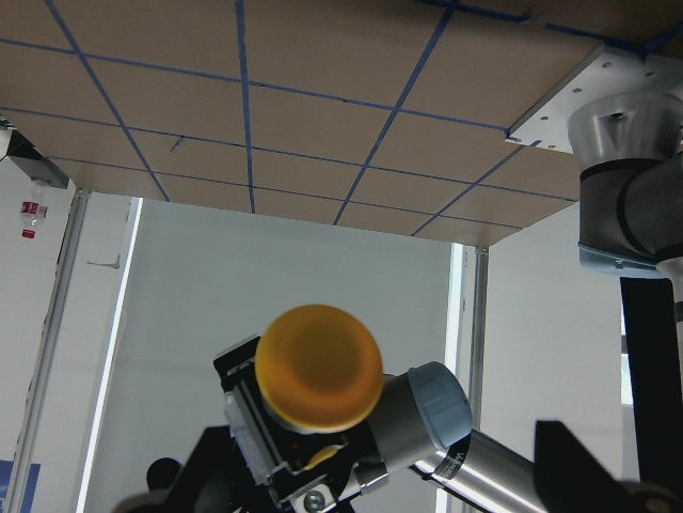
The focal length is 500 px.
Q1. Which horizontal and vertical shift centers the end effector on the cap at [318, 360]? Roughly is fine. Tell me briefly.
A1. Move the gripper 1 inch left and 1 inch up.

